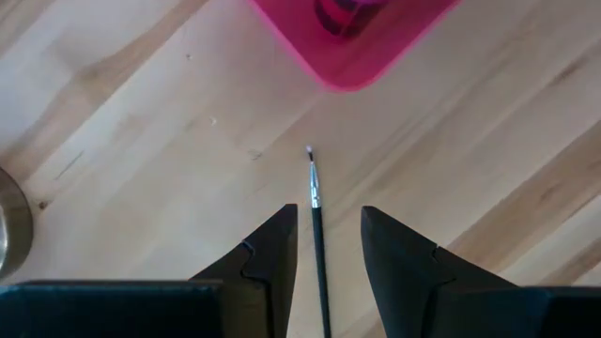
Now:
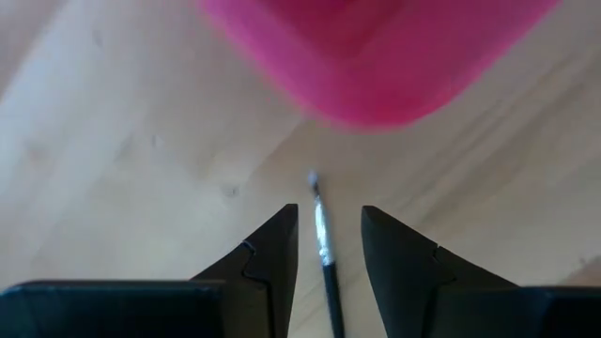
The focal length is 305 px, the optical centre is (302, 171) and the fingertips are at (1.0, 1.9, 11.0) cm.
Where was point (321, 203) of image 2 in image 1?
[314, 167]
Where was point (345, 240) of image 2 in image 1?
[329, 194]
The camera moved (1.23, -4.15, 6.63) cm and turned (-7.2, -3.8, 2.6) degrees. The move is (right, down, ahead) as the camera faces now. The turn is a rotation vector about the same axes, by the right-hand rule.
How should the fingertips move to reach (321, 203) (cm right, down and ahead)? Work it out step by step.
In image 1: (314, 167)
Lens distortion: small
Without the rotation = (314, 167) rotated by (7.2, 3.8, -2.6) degrees = (334, 127)
Disparity in y = 127 − 203 = -76 px
Pixels from centre = 127 − 171 = -44 px
Depth = (focal length × move down − pixels from centre × move ahead) / disparity = (305 × (-4.15) − (-44) × 6.63) / (-76) = (-1265.75 − (-291.72)) / (-76) = -974.03 / (-76) = 12.8 cm
Right of the camera = (x − centre x) × depth / focal length = (321 − 302) × 12.8 / 305 = 0.8 cm
Down from the camera = (y − centre y) × depth / focal length = (203 − 171) × 12.8 / 305 = 1.3 cm
From the fingertips = (right, down, depth) − fingertips = (0.8, 1.3, 12.8) − (1.0, 1.9, 11.0) = (-0.2, -0.6, 1.8) cm
Between the fingers? no
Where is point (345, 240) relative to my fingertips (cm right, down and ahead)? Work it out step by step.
In image 1: (329, 194)
Lens distortion: small
Without the rotation = (329, 194) rotated by (7.2, 3.8, -2.6) degrees = (350, 154)
Disparity in y = 154 − 240 = -86 px
Pixels from centre = 154 − 171 = -17 px
Depth = (focal length × move down − pixels from centre × move ahead) / disparity = (305 × (-4.15) − (-17) × 6.63) / (-86) = (-1265.75 − (-112.71)) / (-86) = -1153.04 / (-86) = 13.4 cm
Right of the camera = (x − centre x) × depth / focal length = (345 − 302) × 13.4 / 305 = 1.9 cm
Down from the camera = (y − centre y) × depth / focal length = (240 − 171) × 13.4 / 305 = 3.0 cm
From the fingertips = (right, down, depth) − fingertips = (1.9, 3.0, 13.4) − (1.0, 1.9, 11.0) = (0.9, 1.1, 2.4) cm
Between the fingers? no
